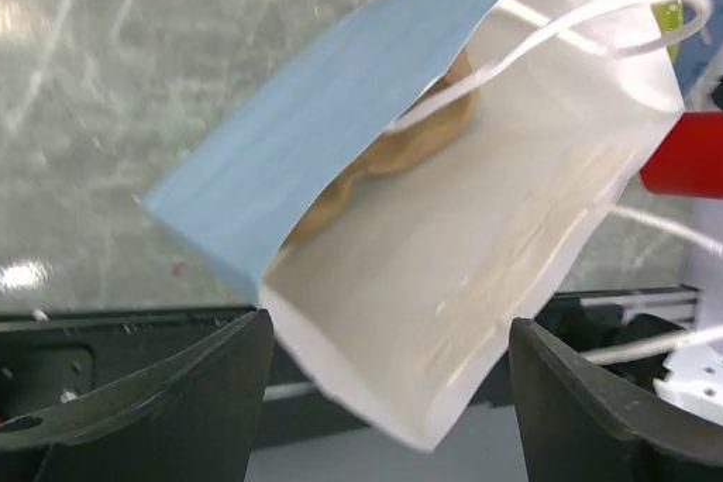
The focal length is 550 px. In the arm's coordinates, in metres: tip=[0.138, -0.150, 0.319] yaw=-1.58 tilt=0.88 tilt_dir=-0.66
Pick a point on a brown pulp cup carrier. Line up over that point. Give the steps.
Brown pulp cup carrier: pixel (399, 151)
Going straight down, the gripper lands at: (152, 207)
Offset right in the image ≈ 0.151 m
Offset up in the image ≈ 0.039 m
Image right, in the arm's axes = (cos(yaw), sin(yaw)) = (cos(-1.58), sin(-1.58)) = (-0.009, -1.000)
Image up, in the arm's axes = (-sin(yaw), cos(yaw)) = (1.000, -0.009)
Move = offset right × image right + offset up × image up = 0.151 × (-0.009, -1.000) + 0.039 × (1.000, -0.009) = (0.038, -0.151) m
New position = tip + move = (0.138, -0.150) + (0.038, -0.151) = (0.176, -0.301) m
Length of the move = √(0.038² + (-0.151)²) = 0.156 m
Lined up before the move (within 0.02 m)? 0.156 ≥ 0.02, so no
